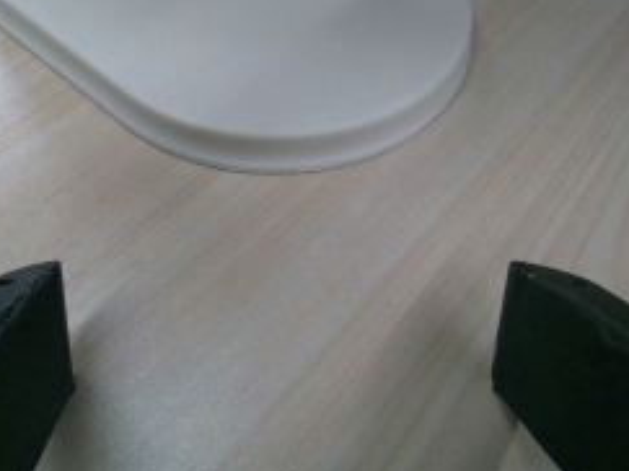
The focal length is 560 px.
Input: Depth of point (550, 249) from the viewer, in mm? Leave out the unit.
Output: 140
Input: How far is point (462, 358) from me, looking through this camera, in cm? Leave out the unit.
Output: 12.3
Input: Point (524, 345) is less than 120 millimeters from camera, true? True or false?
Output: True.
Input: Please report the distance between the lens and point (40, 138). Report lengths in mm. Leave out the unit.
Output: 137
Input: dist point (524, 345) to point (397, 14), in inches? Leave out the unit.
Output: 4.3
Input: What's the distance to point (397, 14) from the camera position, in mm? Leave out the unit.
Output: 166
